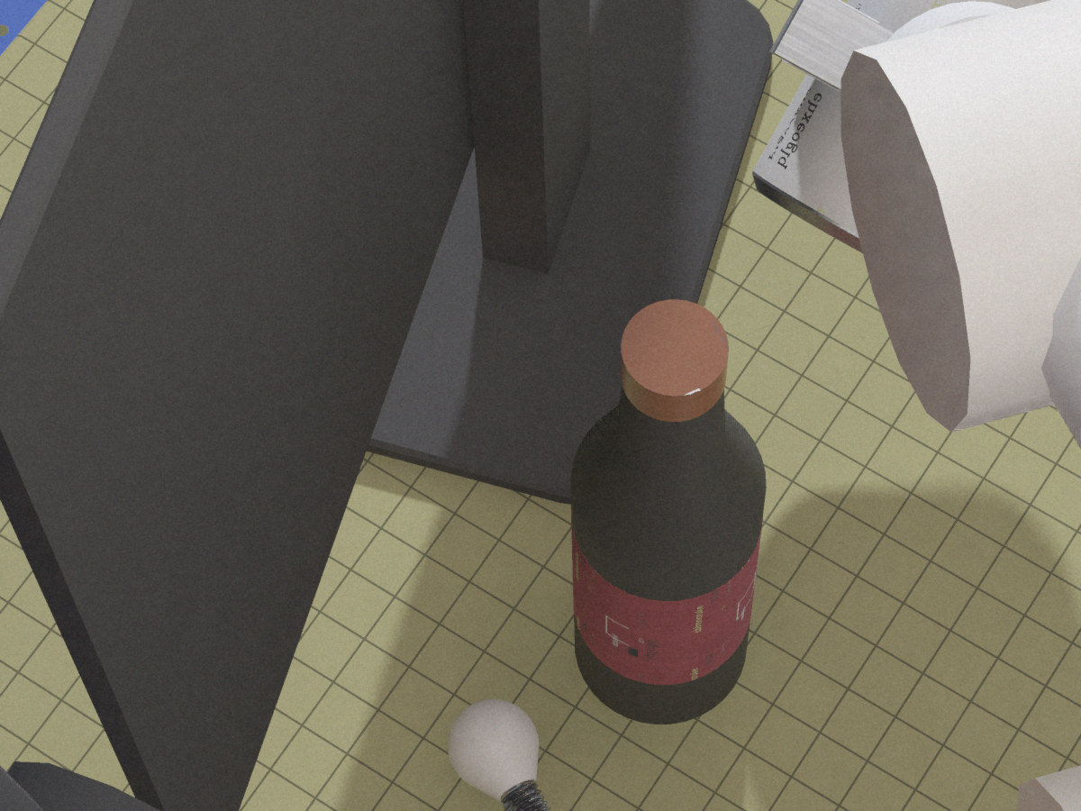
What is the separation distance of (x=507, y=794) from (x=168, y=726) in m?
0.211

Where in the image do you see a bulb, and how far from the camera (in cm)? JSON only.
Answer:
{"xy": [498, 753], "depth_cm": 100.3}

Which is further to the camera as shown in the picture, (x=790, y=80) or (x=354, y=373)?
(x=790, y=80)

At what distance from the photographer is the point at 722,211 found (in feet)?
3.647

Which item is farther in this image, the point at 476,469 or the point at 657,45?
the point at 657,45

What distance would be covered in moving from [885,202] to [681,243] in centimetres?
30.9

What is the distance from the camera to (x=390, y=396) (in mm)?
1080

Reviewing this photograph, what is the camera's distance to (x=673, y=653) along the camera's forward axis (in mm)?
974

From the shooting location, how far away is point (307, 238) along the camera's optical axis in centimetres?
83.2

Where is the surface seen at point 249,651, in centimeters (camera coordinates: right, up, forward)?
(-8.6, -7.3, 89.4)

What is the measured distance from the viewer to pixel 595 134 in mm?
1125

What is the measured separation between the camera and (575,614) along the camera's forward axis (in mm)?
1007

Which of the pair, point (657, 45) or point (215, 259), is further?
point (657, 45)

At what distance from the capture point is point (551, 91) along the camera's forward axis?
1.003 m

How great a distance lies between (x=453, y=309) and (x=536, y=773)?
0.181m

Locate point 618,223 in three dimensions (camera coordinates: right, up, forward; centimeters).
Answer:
(2.9, 6.7, 110.8)

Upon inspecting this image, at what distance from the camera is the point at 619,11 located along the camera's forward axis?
1.148 meters

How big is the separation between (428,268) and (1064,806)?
0.981 feet
